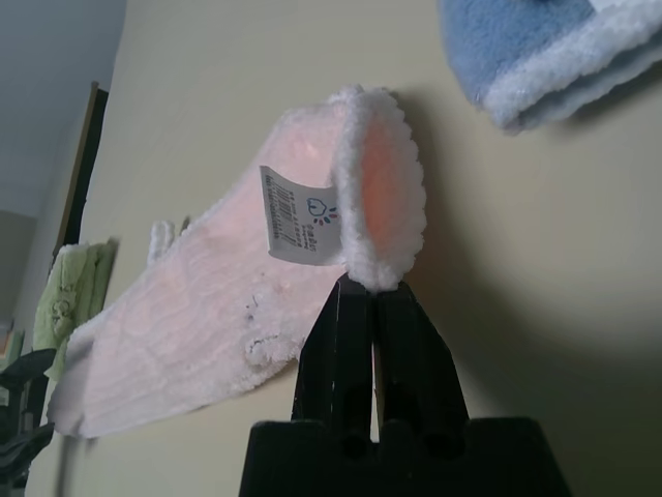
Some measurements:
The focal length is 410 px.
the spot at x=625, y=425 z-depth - 85 mm
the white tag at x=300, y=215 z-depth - 139 mm
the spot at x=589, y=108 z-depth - 106 mm
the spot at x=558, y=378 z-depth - 96 mm
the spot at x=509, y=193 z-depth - 117 mm
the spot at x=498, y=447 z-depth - 60 mm
